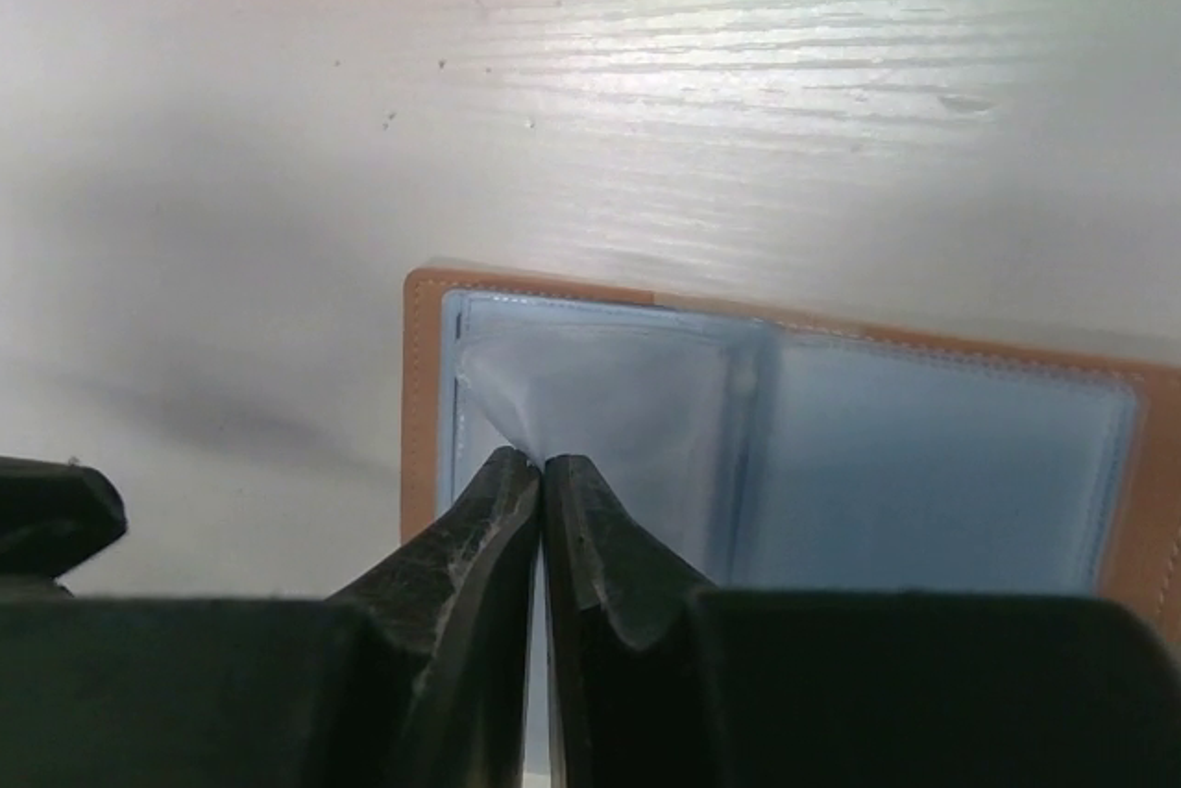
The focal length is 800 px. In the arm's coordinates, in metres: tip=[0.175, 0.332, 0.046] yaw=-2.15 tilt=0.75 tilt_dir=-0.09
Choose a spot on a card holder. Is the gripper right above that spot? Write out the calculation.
Card holder: at (840, 454)
Where the gripper would land: (600, 424)
Gap right in the image ≈ 0.051 m
Gap up in the image ≈ 0.001 m
Image right, in the arm's axes = (cos(yaw), sin(yaw)) = (cos(-2.15), sin(-2.15)) = (-0.547, -0.837)
Image up, in the arm's axes = (-sin(yaw), cos(yaw)) = (0.837, -0.547)
Move = gap right × image right + gap up × image up = 0.051 × (-0.547, -0.837) + 0.001 × (0.837, -0.547) = (-0.027, -0.043) m
Goal = tip + move = (0.175, 0.332) + (-0.027, -0.043) = (0.148, 0.289) m
Distance to move = √((-0.027)² + (-0.043)²) = 0.051 m
Lined up (within 0.02 m)? 0.051 ≥ 0.02, so no
